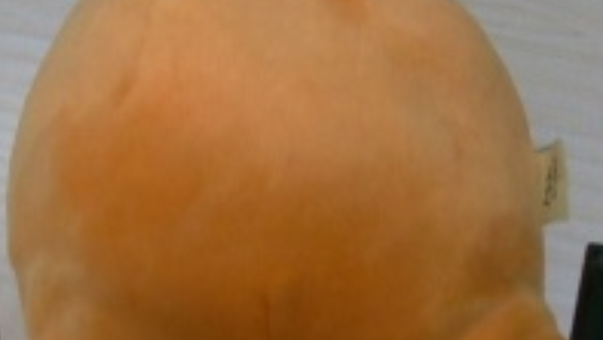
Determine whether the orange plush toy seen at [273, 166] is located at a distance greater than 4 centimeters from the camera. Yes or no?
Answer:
Yes.
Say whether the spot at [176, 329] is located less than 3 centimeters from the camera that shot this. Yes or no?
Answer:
No.
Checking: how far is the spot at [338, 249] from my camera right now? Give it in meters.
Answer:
It's 0.085 meters away.
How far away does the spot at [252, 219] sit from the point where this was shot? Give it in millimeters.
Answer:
It's roughly 82 millimeters from the lens.
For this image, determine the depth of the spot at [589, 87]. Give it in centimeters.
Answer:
The depth is 25.9 centimeters.
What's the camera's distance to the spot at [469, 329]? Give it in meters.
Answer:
The camera is 0.092 meters from the spot at [469, 329].
